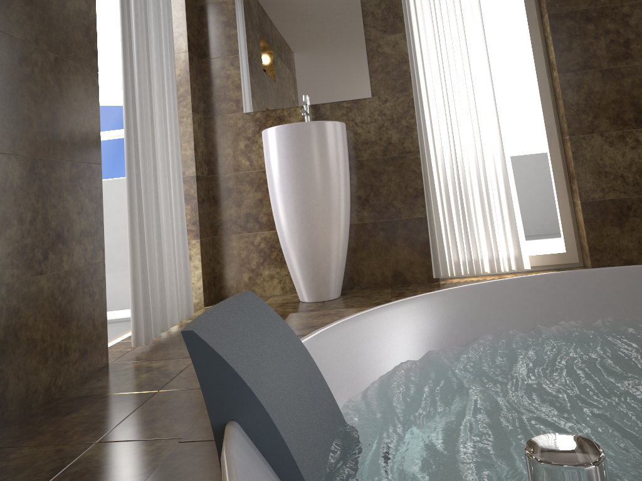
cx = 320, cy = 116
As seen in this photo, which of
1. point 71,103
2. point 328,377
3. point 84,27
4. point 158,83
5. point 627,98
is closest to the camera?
point 328,377

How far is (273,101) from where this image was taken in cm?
323

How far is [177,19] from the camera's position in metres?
3.18

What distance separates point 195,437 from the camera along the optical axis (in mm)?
903

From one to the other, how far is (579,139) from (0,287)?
2.77 meters

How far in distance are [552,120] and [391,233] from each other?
1129 mm

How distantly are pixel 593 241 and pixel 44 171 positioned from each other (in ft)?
8.73

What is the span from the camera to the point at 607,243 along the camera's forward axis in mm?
2886

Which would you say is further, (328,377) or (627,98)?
(627,98)

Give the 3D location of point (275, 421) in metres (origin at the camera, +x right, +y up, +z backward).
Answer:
(-0.06, -0.41, -0.73)

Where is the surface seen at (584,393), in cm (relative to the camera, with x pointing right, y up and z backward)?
(50, -53, -103)

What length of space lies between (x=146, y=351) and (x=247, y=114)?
1514 millimetres

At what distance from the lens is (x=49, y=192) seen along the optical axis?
1.71 meters

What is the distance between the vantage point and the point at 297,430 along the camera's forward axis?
0.80 meters

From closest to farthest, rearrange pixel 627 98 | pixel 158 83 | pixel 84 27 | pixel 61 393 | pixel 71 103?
pixel 61 393 < pixel 71 103 < pixel 84 27 < pixel 158 83 < pixel 627 98

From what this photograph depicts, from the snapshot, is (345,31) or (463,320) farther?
(345,31)

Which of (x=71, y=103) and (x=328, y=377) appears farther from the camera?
(x=71, y=103)

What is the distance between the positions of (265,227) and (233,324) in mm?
2269

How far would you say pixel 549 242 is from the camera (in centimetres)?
459

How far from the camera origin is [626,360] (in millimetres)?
1186

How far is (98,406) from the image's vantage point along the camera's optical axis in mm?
1481

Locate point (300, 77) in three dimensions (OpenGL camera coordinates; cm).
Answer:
(-12, 23, -323)

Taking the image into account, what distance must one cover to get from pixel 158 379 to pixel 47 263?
19.5 inches
